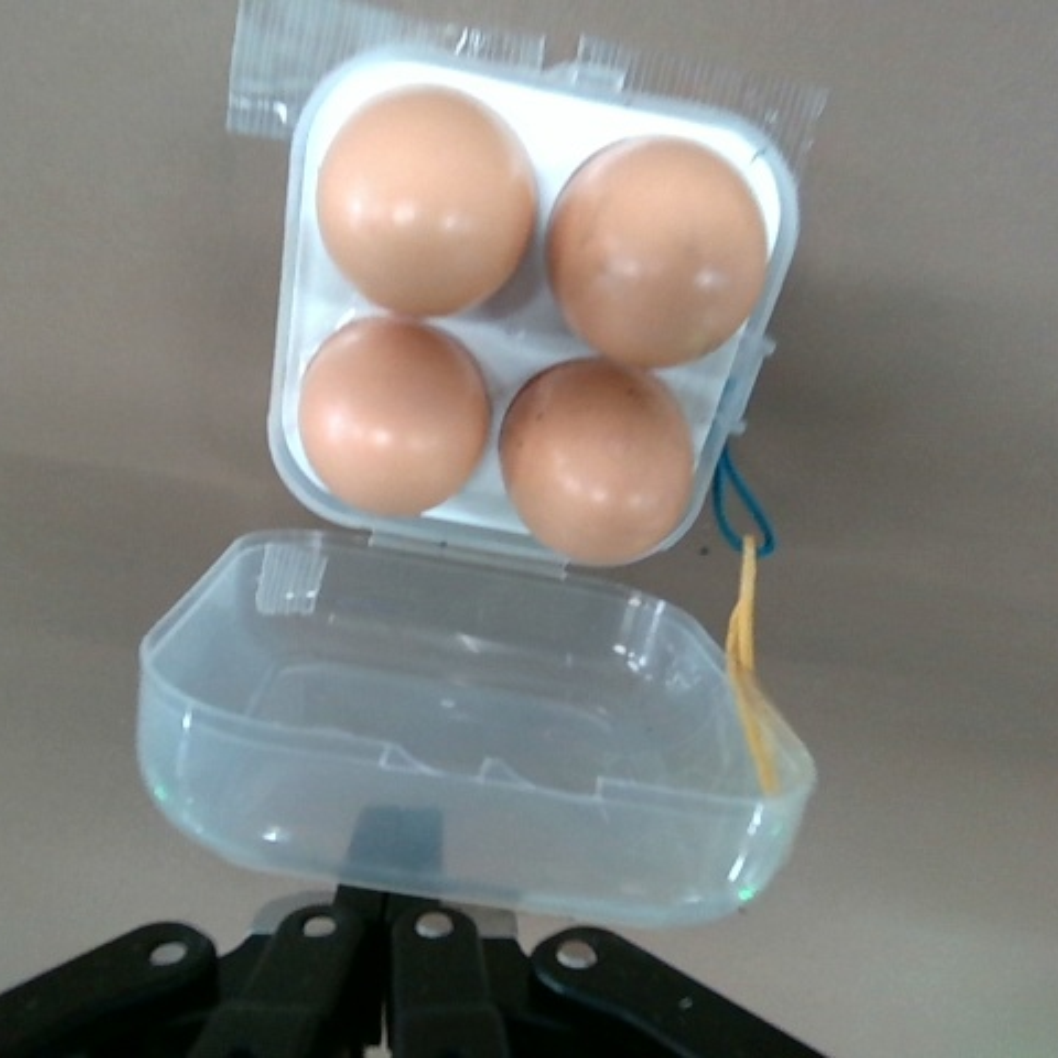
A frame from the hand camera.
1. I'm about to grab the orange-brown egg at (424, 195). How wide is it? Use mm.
42 mm wide.
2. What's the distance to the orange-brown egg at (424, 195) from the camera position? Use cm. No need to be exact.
It's about 16 cm away.
